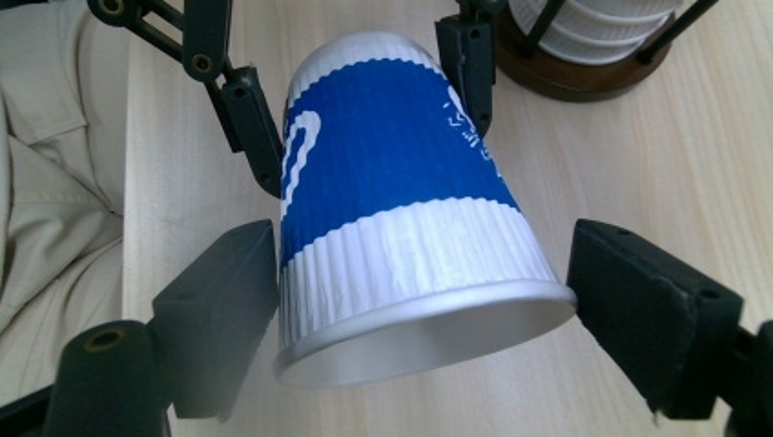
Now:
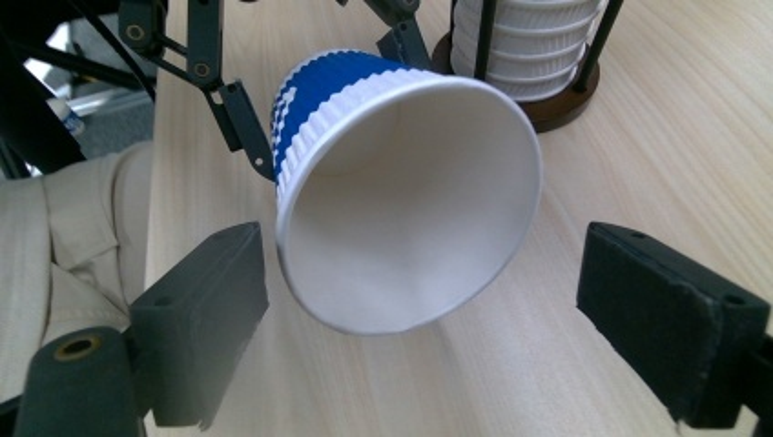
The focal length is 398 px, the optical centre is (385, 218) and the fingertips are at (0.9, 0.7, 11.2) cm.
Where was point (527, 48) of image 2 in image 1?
[611, 7]
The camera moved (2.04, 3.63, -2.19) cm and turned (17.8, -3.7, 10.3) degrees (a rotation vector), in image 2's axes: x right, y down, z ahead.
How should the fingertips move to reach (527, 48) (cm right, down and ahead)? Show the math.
Match in image 1: (611, 7)
Lens distortion: small
With the camera's turn undone = (611, 7) rotated by (-17.8, 3.7, -10.3) degrees = (589, 108)
Shift in x = 589 − 527 = 62 px
Pixels from centre = 589 − 385 = 204 px
Depth = (focal length × move right − pixels from centre × move ahead) / shift = (398 × 2.04 − 204 × (-2.19)) / 62 = (811.92 − (-446.76)) / 62 = 1258.68 / 62 = 20.3 cm
Right of the camera = (x − centre x) × depth / focal length = (527 − 385) × 20.3 / 398 = 7.2 cm
Down from the camera = (y − centre y) × depth / focal length = (48 − 218) × 20.3 / 398 = -8.7 cm
Offset = (right, down, depth) − fingertips = (7.2, -8.7, 20.3) − (0.9, 0.7, 11.2) = (6.3, -9.4, 9.1) cm
Between the fingers? no
